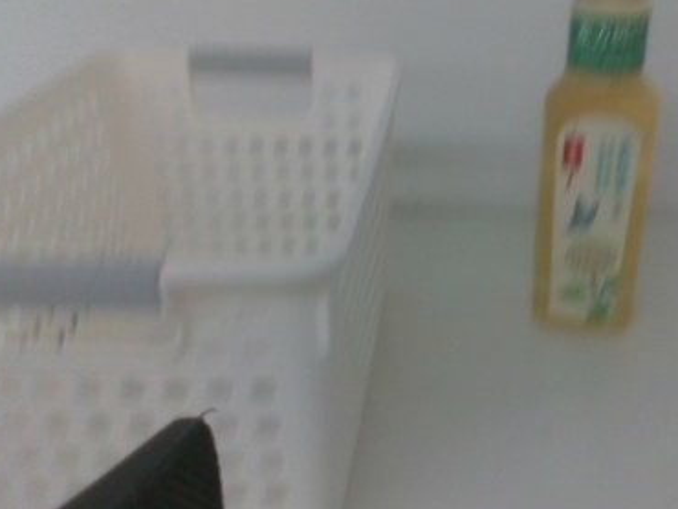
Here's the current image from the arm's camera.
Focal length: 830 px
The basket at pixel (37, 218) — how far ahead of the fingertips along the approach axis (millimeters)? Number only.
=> 287
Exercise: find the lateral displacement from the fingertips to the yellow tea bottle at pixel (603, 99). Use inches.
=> 3.0 right
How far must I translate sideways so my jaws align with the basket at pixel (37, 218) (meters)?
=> 0.203 left
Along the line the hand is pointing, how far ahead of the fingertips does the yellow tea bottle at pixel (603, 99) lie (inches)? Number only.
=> 12.5
